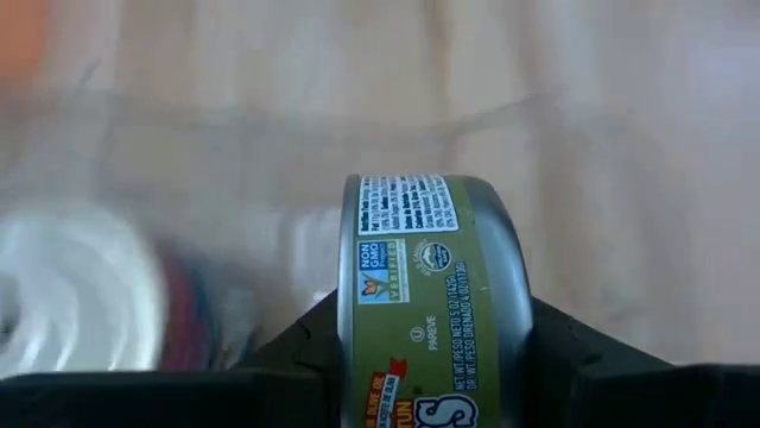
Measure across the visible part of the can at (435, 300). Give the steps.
True span ≈ 3.6 cm
Endpoints: (339, 300), (530, 300)
Span in the image = 530 - 339 = 191 px
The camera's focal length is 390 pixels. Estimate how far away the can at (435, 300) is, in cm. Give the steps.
Distance = focal length · true span / span in the image = 390 · 3.6 / 191 = 7.4 cm
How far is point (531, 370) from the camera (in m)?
0.070
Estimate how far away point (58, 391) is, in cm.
3.5
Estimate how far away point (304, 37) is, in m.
0.233
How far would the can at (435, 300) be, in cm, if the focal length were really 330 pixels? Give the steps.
Distance = focal length · true span / span in the image = 330 · 3.6 / 191 = 6.2 cm
